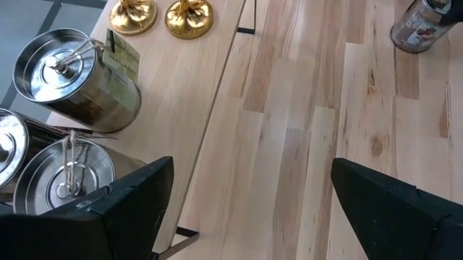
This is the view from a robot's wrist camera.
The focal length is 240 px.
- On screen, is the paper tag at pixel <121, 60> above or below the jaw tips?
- Above
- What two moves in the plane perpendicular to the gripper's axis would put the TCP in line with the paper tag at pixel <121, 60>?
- Left: 0.123 m; up: 0.044 m
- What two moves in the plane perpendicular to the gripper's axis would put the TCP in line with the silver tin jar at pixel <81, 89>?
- Left: 0.139 m; up: 0.022 m
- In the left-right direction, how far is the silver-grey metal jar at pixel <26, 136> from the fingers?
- Left: 0.174 m
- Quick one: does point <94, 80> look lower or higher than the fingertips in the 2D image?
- Higher
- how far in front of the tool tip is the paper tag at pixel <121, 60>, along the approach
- 0.147 m
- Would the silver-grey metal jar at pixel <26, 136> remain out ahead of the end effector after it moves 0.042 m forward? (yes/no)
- Yes
